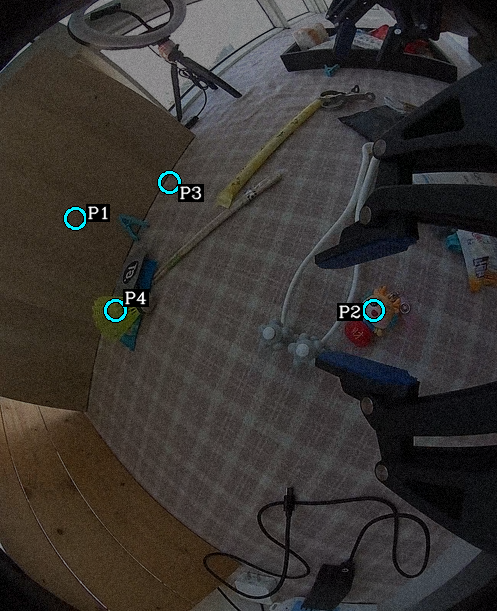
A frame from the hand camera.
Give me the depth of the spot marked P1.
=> 9.6 inches
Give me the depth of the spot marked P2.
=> 6.0 inches
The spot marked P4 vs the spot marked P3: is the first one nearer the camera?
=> yes
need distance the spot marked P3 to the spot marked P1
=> 6.4 inches
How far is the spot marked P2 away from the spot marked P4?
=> 10.6 inches
